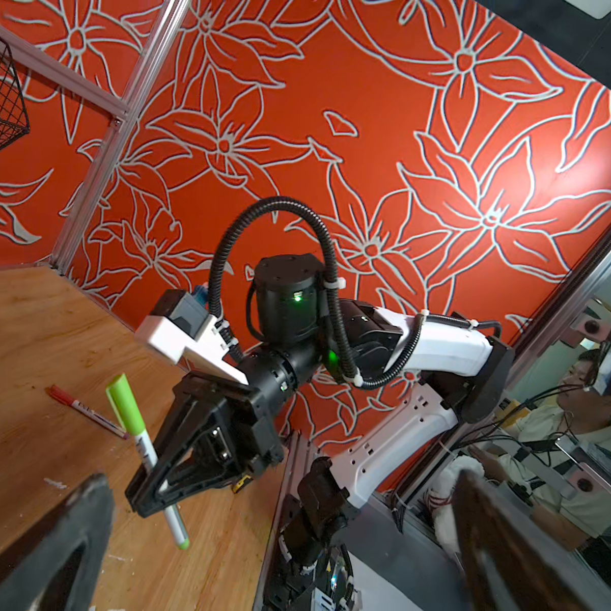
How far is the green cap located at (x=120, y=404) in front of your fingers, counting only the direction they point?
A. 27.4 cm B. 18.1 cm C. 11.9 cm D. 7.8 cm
C
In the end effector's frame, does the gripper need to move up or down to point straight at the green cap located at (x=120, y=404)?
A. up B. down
B
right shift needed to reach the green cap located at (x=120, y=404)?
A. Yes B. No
B
